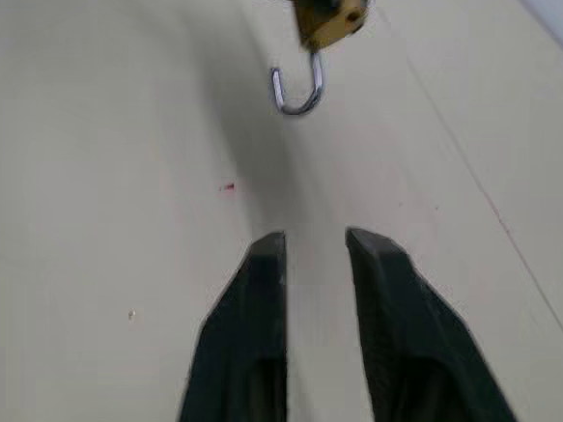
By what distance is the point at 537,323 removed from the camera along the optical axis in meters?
0.26

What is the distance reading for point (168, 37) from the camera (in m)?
0.30

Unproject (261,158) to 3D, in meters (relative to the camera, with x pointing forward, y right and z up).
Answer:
(0.265, -0.014, 0.036)

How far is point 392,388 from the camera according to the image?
0.07 metres

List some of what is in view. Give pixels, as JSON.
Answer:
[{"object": "sprung shackle", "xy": [317, 75]}]

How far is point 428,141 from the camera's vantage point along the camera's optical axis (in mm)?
329

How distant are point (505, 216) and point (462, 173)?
4.8 cm

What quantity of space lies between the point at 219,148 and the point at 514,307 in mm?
230

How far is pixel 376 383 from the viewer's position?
7.2cm

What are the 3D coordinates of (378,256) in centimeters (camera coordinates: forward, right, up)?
(7.5, 1.9, -0.9)

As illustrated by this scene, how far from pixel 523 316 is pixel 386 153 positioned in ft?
0.49

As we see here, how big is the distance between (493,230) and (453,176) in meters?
0.05

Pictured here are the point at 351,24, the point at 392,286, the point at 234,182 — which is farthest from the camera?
the point at 234,182

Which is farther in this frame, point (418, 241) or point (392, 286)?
point (418, 241)

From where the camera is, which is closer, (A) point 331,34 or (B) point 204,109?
(A) point 331,34

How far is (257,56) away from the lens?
312mm

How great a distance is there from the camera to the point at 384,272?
7.2 centimetres

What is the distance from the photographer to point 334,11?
0.489 feet
